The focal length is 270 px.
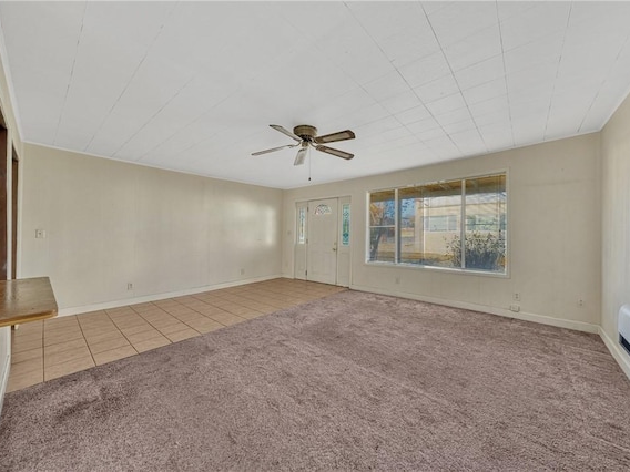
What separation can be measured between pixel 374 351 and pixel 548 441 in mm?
1489

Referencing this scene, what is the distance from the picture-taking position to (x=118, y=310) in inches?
175

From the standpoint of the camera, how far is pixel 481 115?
2809mm

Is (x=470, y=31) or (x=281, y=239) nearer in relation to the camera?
(x=470, y=31)

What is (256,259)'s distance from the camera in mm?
6935

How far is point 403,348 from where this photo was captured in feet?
9.57

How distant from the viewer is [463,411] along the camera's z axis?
1868 millimetres

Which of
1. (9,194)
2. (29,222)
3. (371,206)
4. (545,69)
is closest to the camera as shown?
(545,69)

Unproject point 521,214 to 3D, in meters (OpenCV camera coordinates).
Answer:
(3.08, -0.32, 3.82)

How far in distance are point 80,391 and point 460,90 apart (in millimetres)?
4053

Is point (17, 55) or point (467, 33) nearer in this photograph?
point (467, 33)

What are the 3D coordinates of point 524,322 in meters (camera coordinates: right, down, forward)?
(2.98, 1.23, 3.66)

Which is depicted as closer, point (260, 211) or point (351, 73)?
point (351, 73)

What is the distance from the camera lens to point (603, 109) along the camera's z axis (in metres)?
2.68

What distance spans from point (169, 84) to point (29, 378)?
2.82m

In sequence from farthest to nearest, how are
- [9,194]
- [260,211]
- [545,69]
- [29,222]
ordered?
[260,211], [29,222], [9,194], [545,69]

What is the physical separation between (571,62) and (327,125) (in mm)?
2123

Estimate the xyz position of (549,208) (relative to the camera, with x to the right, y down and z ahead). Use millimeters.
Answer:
(3304, -384, 3603)

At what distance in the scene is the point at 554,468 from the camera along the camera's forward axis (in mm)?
1408

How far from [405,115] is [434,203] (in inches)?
98.7

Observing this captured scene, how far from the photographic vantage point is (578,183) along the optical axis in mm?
3397

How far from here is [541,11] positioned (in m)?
1.50

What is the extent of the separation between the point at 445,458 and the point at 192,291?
528cm
